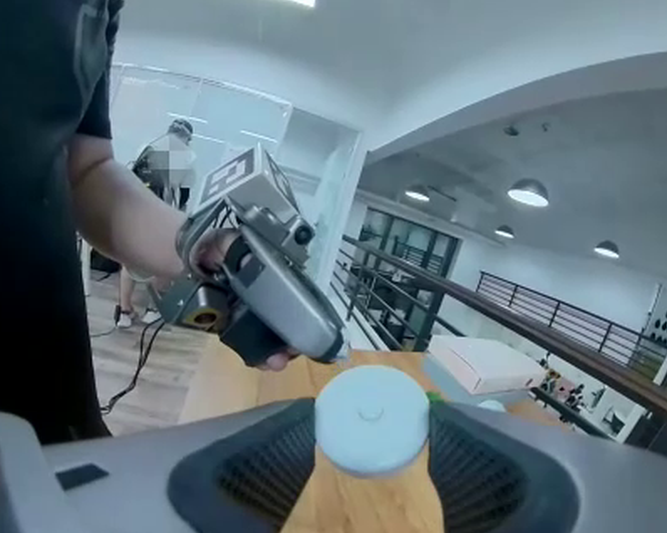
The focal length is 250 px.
1. For this image, is the camera closer to the point at (398, 491) or not, when compared with the point at (277, 143)? (Y/N)
Y
2. For this image, is the camera closer to the point at (421, 139) or not, when compared with the point at (582, 302)? (Y/N)
Y
3. Estimate how far from the lens the point at (292, 220) is. A rough figure will do.
approx. 0.2 metres
4. In this image, which is closer: the point at (505, 190) or the point at (252, 272)?
the point at (252, 272)
5. Give me the direct distance from the point at (277, 143) to the point at (582, 302). A rough figure will do.
approx. 6.9 metres
